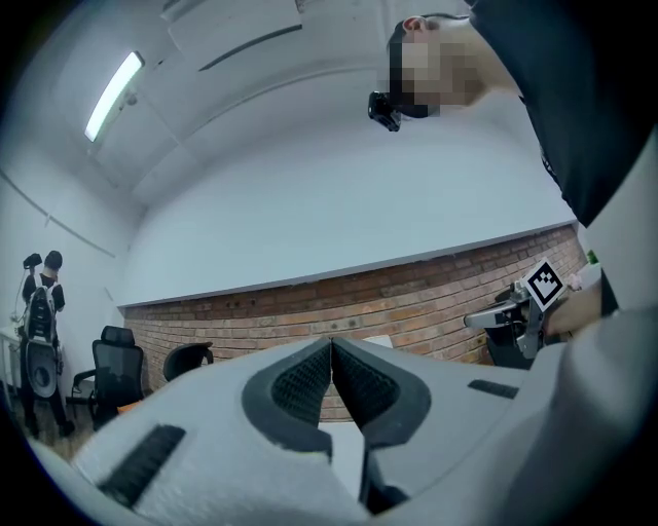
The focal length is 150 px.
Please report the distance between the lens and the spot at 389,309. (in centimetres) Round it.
70
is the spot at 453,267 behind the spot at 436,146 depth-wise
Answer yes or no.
No.
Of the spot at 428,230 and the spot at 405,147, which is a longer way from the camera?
spot at 405,147
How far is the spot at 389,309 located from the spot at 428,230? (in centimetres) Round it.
42
